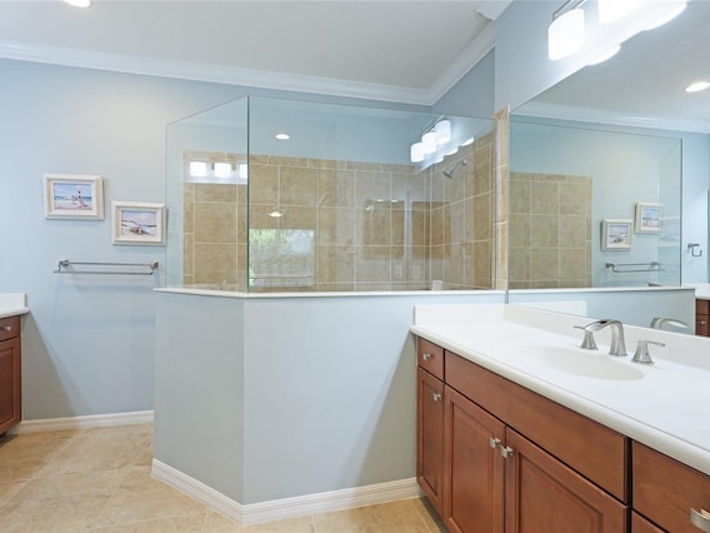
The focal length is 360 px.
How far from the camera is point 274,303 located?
67.2 inches

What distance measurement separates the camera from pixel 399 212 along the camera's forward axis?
2840mm

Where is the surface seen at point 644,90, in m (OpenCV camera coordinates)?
(1.06, -0.64, 1.32)

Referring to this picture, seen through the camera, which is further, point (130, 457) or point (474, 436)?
point (130, 457)

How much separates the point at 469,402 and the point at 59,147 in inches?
125

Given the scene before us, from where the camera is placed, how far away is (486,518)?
1227 millimetres

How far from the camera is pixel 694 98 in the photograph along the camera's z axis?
1.15 m

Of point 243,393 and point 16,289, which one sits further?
point 16,289

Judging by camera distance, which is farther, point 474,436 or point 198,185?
point 198,185

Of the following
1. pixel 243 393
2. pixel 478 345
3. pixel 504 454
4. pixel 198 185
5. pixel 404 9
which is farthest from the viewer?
pixel 198 185

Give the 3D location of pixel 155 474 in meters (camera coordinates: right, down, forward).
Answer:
(-1.13, 1.18, 2.04)

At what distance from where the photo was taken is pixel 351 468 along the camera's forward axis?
70.6 inches

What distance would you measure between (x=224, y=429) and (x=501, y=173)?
6.54 ft

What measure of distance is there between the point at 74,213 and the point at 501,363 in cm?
297

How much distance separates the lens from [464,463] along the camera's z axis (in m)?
1.39

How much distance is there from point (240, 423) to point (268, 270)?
0.88 meters

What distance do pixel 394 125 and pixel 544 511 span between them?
7.73 feet

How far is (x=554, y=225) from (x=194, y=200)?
7.20 ft

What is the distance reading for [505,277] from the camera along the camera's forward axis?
2.01 metres

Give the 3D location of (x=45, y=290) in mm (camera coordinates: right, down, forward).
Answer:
(-2229, 175, 2594)

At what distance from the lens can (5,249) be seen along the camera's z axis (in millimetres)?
2523

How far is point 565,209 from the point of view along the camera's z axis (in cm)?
171

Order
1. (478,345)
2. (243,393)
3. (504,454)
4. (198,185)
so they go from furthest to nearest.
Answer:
1. (198,185)
2. (243,393)
3. (478,345)
4. (504,454)
